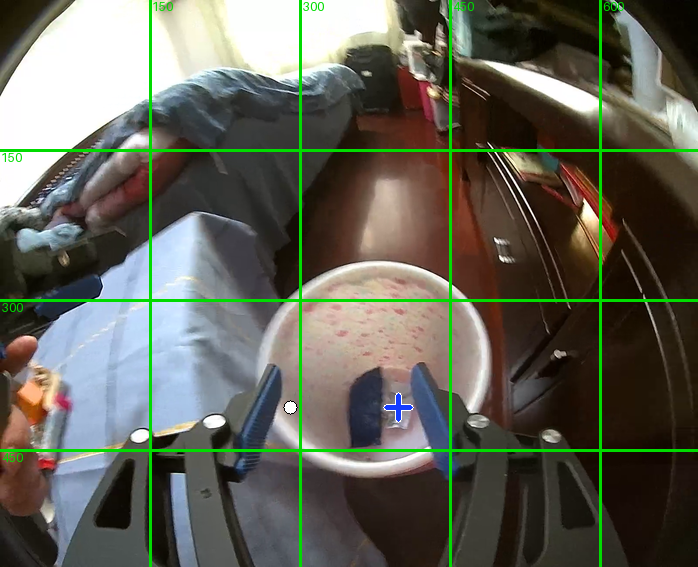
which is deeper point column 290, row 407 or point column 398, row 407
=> point column 398, row 407
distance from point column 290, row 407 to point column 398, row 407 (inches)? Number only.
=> 8.9
